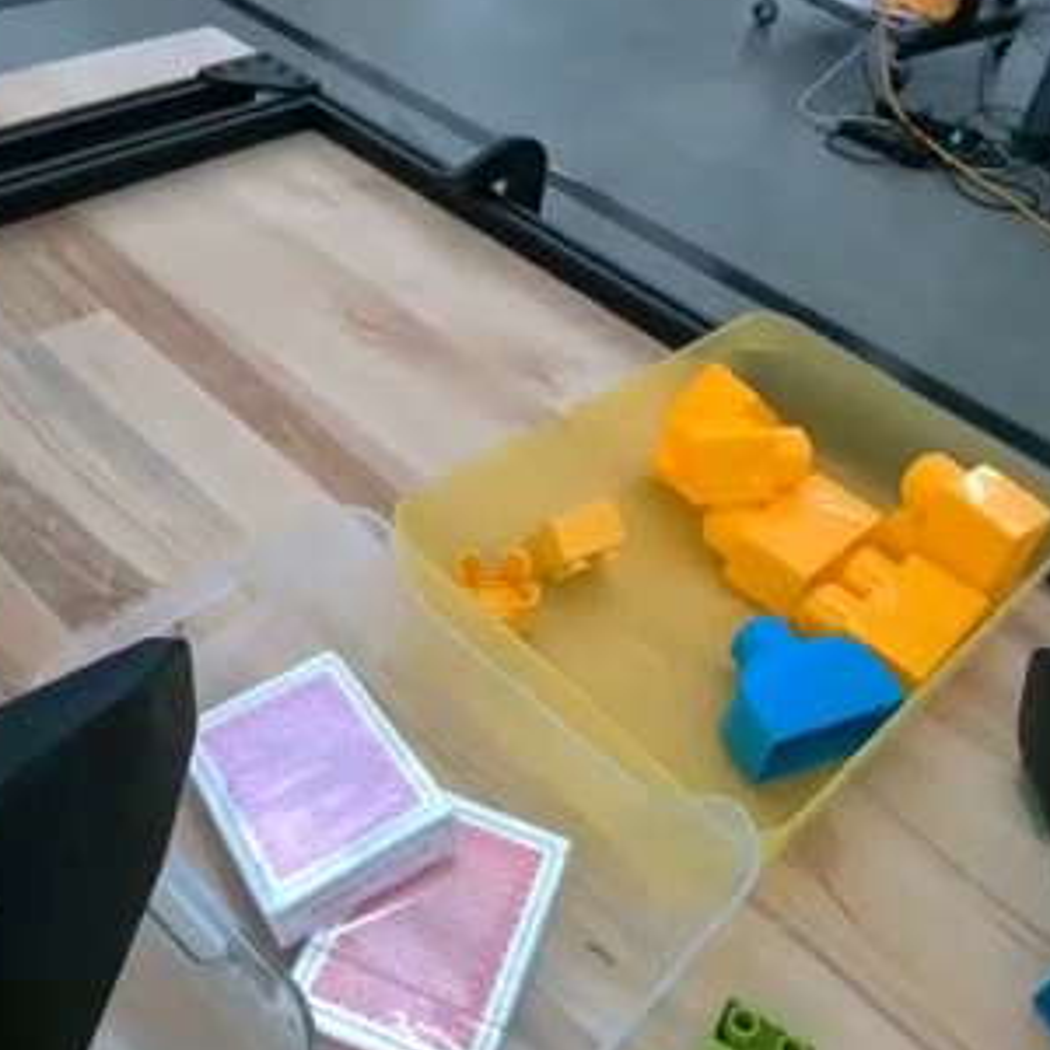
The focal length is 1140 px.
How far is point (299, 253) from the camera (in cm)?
68.1
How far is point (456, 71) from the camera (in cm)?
299.4
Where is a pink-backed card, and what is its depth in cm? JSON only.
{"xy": [418, 967], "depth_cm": 35.2}
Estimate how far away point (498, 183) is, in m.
0.750
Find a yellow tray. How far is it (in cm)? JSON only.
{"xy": [621, 659], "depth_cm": 48.2}
